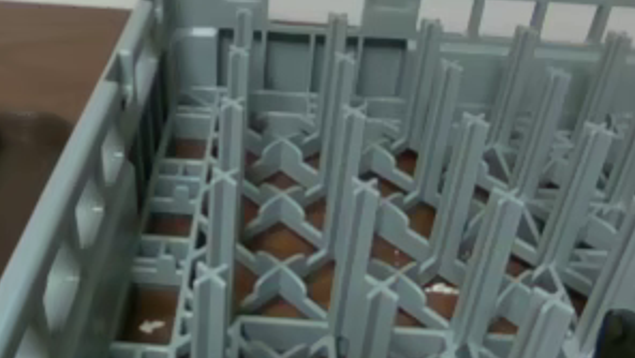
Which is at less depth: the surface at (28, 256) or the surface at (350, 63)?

the surface at (28, 256)

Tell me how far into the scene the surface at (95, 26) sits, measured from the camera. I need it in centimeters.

56.6 cm

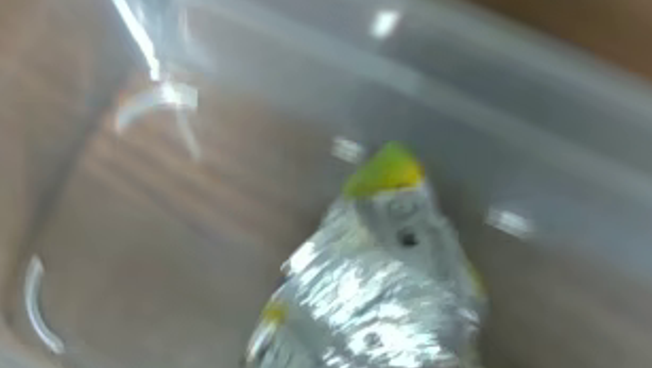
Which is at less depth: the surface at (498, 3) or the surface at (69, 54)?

the surface at (69, 54)

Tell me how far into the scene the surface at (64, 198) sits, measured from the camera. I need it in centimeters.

24.2 cm

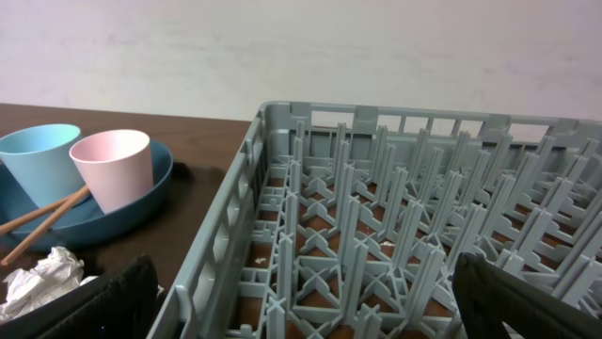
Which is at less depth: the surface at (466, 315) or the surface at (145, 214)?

the surface at (466, 315)

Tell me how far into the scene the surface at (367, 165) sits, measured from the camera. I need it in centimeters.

44.5 cm

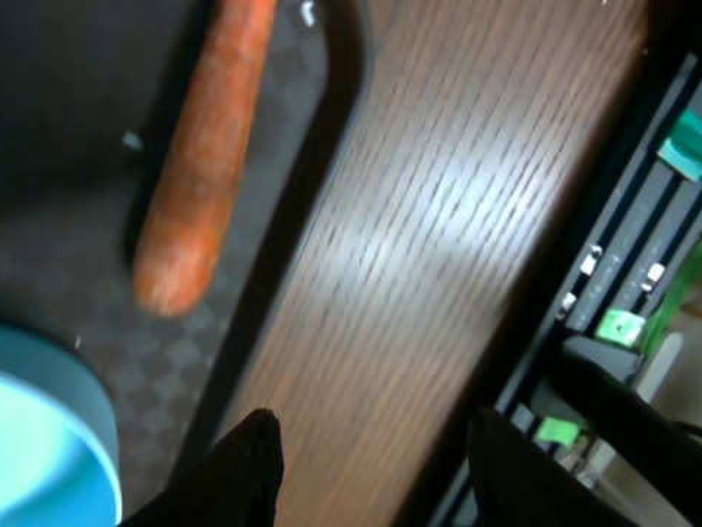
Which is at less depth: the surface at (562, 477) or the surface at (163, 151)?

the surface at (562, 477)

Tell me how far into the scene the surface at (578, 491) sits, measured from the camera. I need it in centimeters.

6.1 cm

